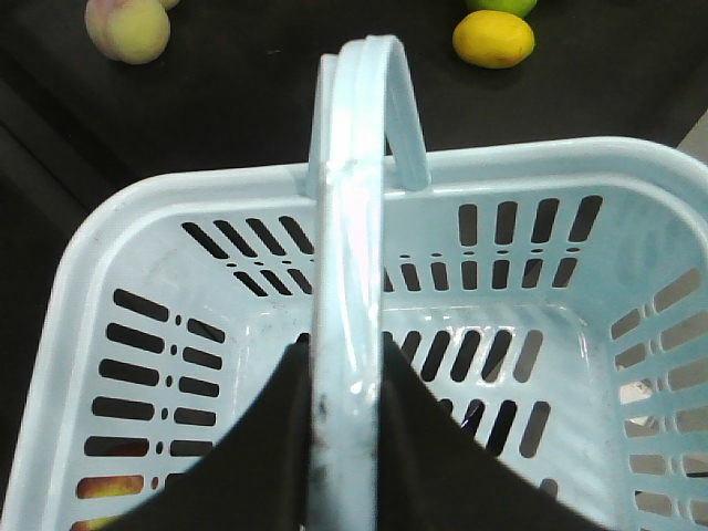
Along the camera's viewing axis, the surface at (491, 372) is 32.2 cm out.
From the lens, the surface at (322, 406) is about 9.9 cm away.
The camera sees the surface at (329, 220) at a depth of 11.1 cm.
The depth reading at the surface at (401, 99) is 16.6 cm.
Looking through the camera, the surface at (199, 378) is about 32.2 cm away.
